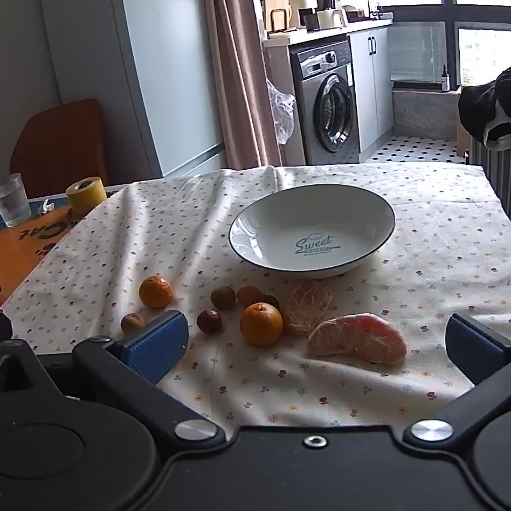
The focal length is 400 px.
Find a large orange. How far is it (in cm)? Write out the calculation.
Location: (260, 320)
Edges: (239, 324), (283, 324)
Span in the image = 283 - 239 = 44 px
Actual span ~ 3.9 cm
Depth = focal length * actual span / span in the image = 400 * 3.9 / 44 = 35.5 cm
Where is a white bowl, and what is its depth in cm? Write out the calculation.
Location: (317, 230)
Edges: (228, 235), (394, 227)
Span in the image = sqrt((394 - 228)**2 + (235 - 227)**2) = 166 px
Actual span ~ 19.2 cm
Depth = focal length * actual span / span in the image = 400 * 19.2 / 166 = 46.3 cm
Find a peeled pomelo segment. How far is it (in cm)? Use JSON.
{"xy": [364, 335], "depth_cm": 33.5}
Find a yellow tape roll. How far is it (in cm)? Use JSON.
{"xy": [86, 194], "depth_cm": 66.2}
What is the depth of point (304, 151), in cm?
188.1
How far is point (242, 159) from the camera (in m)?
1.47
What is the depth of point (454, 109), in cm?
257.1
